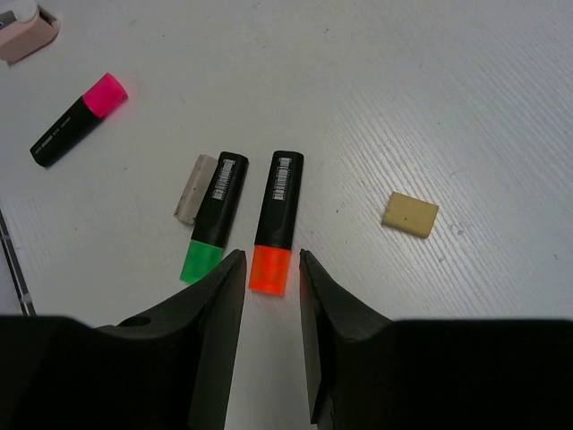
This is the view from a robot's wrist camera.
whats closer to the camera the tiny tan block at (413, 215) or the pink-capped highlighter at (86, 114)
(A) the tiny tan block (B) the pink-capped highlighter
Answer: A
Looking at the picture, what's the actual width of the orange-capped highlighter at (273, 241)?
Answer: 2.5 centimetres
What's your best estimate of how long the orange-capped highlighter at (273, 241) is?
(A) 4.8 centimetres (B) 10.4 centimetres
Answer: B
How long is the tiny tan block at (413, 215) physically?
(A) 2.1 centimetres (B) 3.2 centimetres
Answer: B
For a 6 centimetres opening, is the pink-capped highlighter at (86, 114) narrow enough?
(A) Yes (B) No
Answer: A
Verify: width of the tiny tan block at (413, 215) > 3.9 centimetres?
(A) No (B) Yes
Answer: A
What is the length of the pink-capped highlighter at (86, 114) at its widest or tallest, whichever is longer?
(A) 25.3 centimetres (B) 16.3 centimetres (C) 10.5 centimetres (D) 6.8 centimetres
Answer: C
